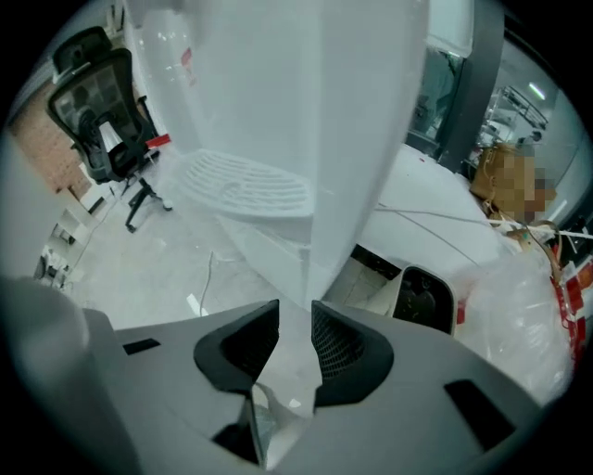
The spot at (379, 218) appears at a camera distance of 370 mm.
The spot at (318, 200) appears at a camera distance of 79 mm.
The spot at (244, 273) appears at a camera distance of 521 mm.
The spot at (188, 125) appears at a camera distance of 137 mm.
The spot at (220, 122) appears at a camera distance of 107 mm.
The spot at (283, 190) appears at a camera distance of 93 mm.
